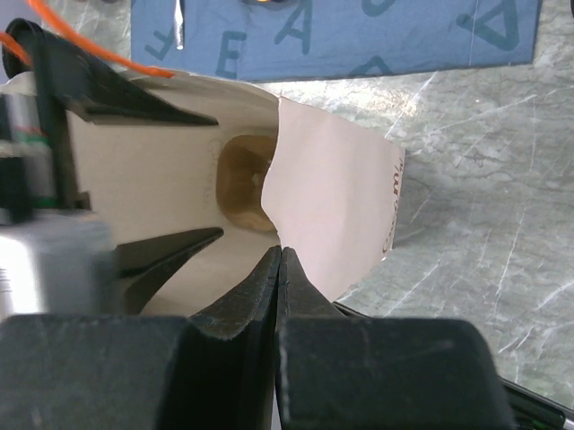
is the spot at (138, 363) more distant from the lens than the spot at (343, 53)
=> no
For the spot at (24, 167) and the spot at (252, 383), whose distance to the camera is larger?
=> The spot at (24, 167) is the farther one.
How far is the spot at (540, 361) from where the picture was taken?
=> Roughly 33.2 cm.
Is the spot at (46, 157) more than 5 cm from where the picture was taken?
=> yes
